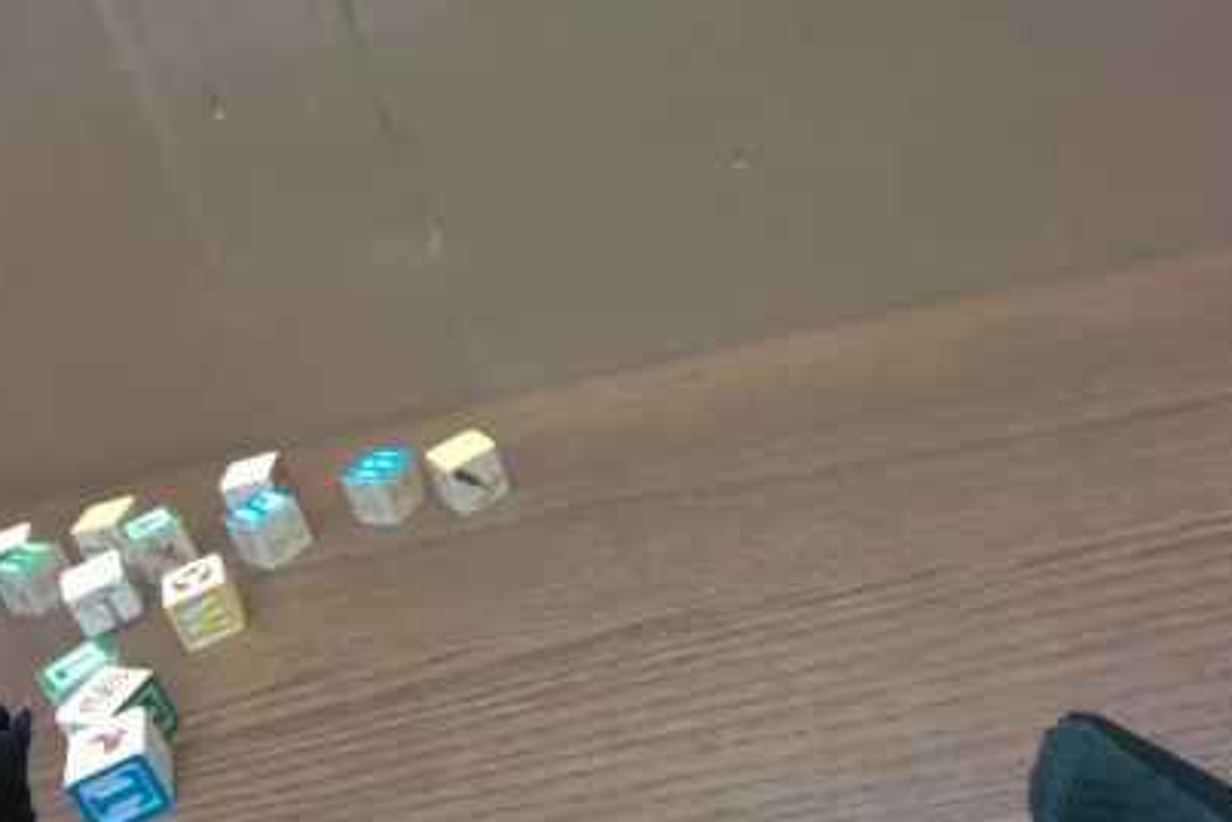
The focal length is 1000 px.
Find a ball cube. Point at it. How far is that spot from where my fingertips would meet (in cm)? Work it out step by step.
Where the fingertips would meet: at (557, 760), depth: about 9.5 cm
Ball cube: at (380, 478), depth: about 52.7 cm
Forward = object depth - fingertip depth = 52.7 - 9.5 = 43.2 cm
Right of the fingertips: about -9.5 cm
Down from the fingertips: about 0.9 cm
Straight-line distance = sqrt(forward^2 + right^2 + down^2) = sqrt(43.2^2 + (-9.5)^2 + 0.9^2) = 44.2 cm
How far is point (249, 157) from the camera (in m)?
0.605
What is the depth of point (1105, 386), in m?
0.465
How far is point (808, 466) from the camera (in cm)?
47.6
